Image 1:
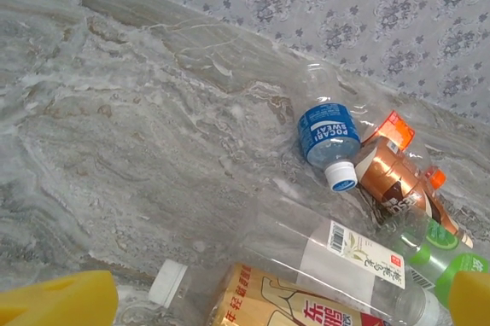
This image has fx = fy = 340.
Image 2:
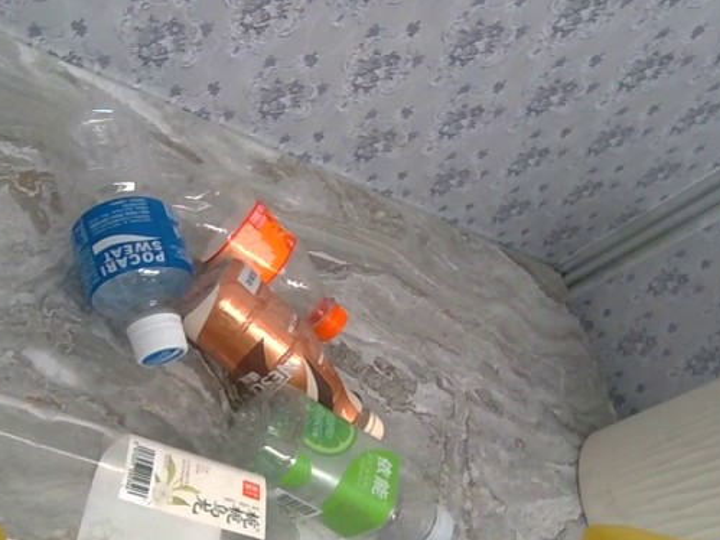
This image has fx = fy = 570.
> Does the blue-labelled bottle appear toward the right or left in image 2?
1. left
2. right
1
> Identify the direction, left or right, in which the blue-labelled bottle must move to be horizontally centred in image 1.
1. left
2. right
1
